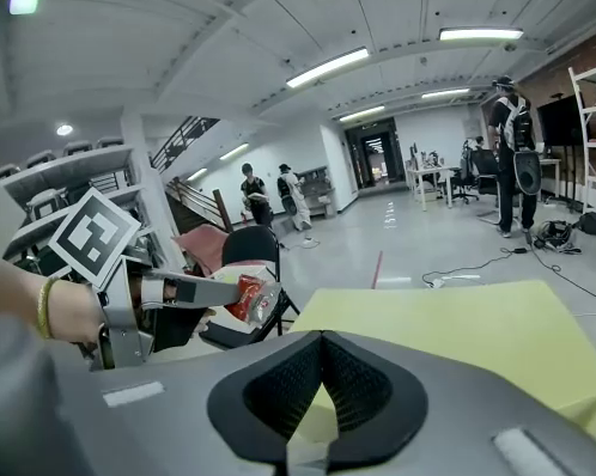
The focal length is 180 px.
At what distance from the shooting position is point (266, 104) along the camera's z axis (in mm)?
3218

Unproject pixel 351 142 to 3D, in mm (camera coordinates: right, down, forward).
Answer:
(1624, -3049, 5207)

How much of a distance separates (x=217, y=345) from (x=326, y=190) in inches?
161.95

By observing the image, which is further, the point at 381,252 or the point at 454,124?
the point at 454,124

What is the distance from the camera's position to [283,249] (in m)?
3.139

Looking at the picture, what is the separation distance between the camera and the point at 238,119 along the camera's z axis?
318.3 cm

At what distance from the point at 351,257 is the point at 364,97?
4.369m

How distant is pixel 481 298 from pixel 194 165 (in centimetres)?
722.2

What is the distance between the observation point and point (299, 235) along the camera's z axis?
3.698 m

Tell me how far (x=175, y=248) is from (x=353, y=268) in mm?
2049

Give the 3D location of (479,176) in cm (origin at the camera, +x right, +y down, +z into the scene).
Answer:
(227.7, -82.0, 157.2)

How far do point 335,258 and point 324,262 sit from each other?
13.7 centimetres

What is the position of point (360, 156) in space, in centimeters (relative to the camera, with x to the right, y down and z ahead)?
(193.1, -262.0, 521.6)

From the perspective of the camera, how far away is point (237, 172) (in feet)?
18.214

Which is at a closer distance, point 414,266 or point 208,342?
point 208,342

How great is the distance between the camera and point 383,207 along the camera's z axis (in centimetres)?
383.5

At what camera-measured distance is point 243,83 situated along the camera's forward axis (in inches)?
96.30

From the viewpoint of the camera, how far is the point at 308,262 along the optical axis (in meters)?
2.306

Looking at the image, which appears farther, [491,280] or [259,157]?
[259,157]

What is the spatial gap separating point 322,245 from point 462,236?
6.192ft

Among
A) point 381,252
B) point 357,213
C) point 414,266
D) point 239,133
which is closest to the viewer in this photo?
point 414,266

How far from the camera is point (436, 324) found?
1.402ft

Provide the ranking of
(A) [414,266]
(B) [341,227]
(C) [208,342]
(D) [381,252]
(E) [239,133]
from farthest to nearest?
(E) [239,133]
(B) [341,227]
(D) [381,252]
(A) [414,266]
(C) [208,342]
